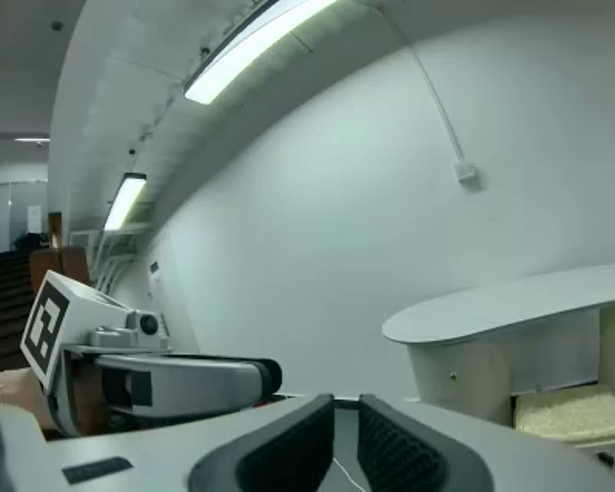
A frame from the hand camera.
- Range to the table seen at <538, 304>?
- Looks like 0.50 m.
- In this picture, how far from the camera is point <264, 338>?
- Somewhere near 1.82 m.
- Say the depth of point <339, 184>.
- Depth: 1.38 m.
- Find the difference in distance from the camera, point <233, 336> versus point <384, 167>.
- The gap is 0.85 m.
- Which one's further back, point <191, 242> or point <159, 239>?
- Point <159, 239>, I'd say.
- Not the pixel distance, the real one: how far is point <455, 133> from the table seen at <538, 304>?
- Looks like 0.90 m.
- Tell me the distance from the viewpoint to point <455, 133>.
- Close to 0.99 m.
